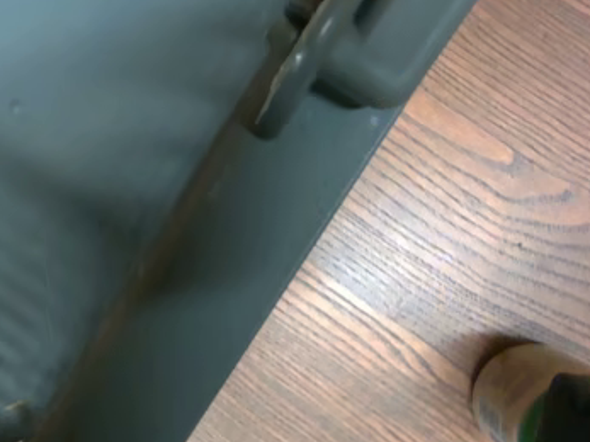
What depth would a depth sensor at the camera report for the spot at pixel (560, 87) (meters)?
roughly 0.345m

What depth does the camera see the spot at pixel (145, 5) at (meters)?
roughly 0.297m

From where this photo was taken, how far away is the spot at pixel (104, 157) (meters)?
roughly 0.301m

In this picture, how far from the camera is the spot at pixel (527, 378) (meters)?
roughly 0.302m

Is the spot at pixel (79, 300) nearer than 0.7m to the camera or not?
yes

Tell me the distance from the camera to the spot at pixel (492, 53). Give it in meters.
roughly 0.341m

